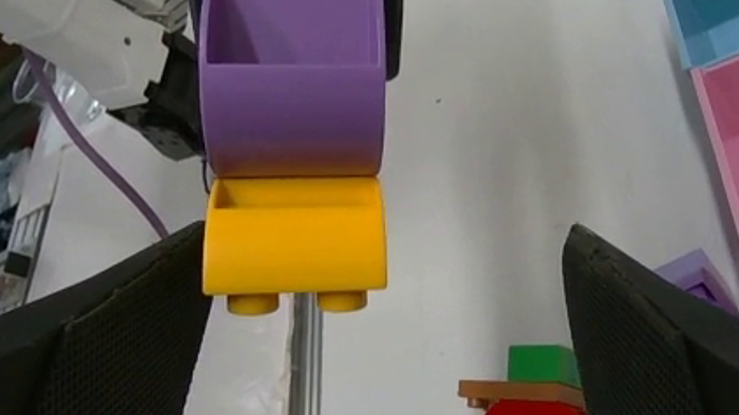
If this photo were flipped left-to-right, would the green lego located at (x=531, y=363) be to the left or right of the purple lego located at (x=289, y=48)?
Left
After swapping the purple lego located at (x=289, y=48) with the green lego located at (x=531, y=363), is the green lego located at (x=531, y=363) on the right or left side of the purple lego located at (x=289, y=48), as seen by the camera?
Left
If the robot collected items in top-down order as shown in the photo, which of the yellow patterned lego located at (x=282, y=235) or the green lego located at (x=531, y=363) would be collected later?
The green lego
